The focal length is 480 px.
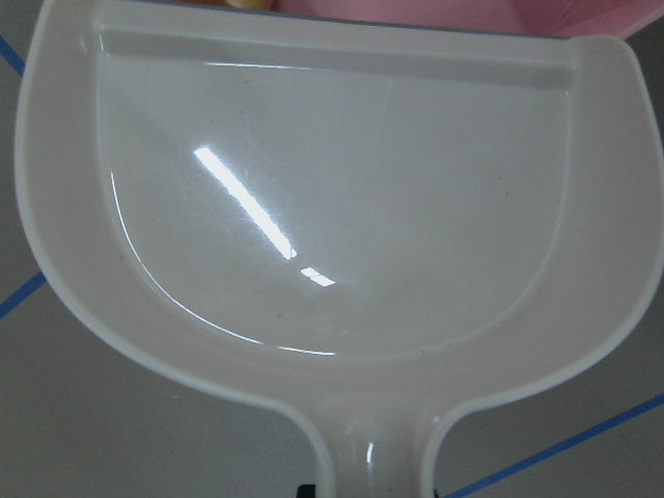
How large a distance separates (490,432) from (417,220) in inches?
12.04

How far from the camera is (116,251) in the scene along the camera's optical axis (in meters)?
0.191

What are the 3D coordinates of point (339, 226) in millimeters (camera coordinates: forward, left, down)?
(200, -3, -10)

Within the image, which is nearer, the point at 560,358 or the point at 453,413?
the point at 453,413

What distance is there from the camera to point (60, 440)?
479 mm

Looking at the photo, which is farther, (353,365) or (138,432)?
(138,432)

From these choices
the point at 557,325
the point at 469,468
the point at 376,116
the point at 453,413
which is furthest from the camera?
the point at 469,468

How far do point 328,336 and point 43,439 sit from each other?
0.439 meters

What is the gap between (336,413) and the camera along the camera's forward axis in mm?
143

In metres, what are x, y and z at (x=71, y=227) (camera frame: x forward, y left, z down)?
(0.178, 0.097, -0.009)

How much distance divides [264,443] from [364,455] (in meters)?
0.355

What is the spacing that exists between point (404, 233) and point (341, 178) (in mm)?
35

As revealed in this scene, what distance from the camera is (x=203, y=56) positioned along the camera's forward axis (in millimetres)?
203

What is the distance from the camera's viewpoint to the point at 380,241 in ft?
0.656

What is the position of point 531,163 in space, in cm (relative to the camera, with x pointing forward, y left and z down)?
(21.5, -8.9, -3.9)

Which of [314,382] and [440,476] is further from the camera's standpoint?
[440,476]

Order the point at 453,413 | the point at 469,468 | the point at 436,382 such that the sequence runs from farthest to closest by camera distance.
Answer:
the point at 469,468, the point at 436,382, the point at 453,413

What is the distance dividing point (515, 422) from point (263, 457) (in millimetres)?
237

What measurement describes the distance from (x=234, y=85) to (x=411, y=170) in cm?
8.3

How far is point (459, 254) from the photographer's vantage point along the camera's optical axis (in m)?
0.203

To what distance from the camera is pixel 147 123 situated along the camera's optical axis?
204 millimetres

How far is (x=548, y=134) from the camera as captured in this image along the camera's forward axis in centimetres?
21.7

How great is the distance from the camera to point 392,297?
0.195m
